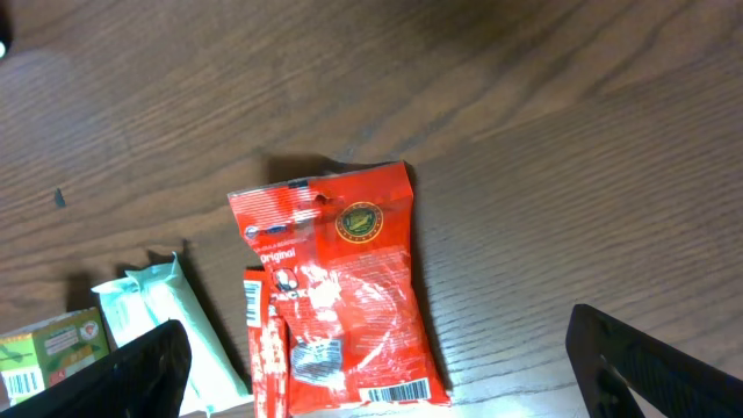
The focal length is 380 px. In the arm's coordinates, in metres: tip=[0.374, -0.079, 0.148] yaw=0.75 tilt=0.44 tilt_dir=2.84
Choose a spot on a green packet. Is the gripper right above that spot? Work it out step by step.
Green packet: at (48, 350)
Going straight down, the gripper lands at: (423, 249)
Gap right in the picture ≈ -0.268 m
Gap up in the picture ≈ -0.080 m
Picture right, in the arm's axes = (cos(yaw), sin(yaw)) = (cos(0.75), sin(0.75)) = (0.732, 0.682)
Picture up, in the arm's axes = (-sin(yaw), cos(yaw)) = (-0.682, 0.732)
Move = gap right * picture right + gap up * picture up = -0.268 * (0.732, 0.682) + (-0.080) * (-0.682, 0.732) = (-0.142, -0.241) m
Goal = tip + move = (0.374, -0.079) + (-0.142, -0.241) = (0.232, -0.320) m
Distance to move = sqrt((-0.142)^2 + (-0.241)^2) = 0.280 m
Lined up (within 0.02 m)? 0.280 >= 0.02, so no
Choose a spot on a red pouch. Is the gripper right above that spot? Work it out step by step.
Red pouch: at (267, 325)
Going straight down, the gripper lands at: (423, 249)
Gap right in the picture ≈ -0.110 m
Gap up in the picture ≈ -0.058 m
Picture right, in the arm's axes = (cos(yaw), sin(yaw)) = (cos(0.75), sin(0.75)) = (0.732, 0.682)
Picture up, in the arm's axes = (-sin(yaw), cos(yaw)) = (-0.682, 0.732)
Move = gap right * picture right + gap up * picture up = -0.110 * (0.732, 0.682) + (-0.058) * (-0.682, 0.732) = (-0.041, -0.117) m
Goal = tip + move = (0.374, -0.079) + (-0.041, -0.117) = (0.333, -0.196) m
Distance to move = sqrt((-0.041)^2 + (-0.117)^2) = 0.124 m
Lined up (within 0.02 m)? 0.124 >= 0.02, so no
